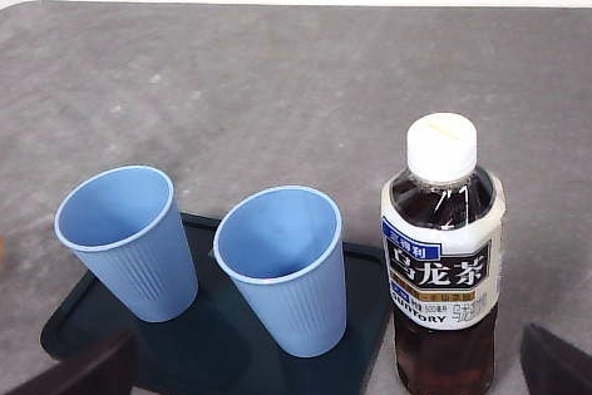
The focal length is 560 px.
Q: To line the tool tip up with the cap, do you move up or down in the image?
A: up
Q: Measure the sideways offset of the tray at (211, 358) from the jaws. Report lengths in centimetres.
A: left 8.8
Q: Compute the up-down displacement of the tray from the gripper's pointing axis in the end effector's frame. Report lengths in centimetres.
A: down 18.5
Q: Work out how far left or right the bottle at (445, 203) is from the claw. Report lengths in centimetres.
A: right 5.3
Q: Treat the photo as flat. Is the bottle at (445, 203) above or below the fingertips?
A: above
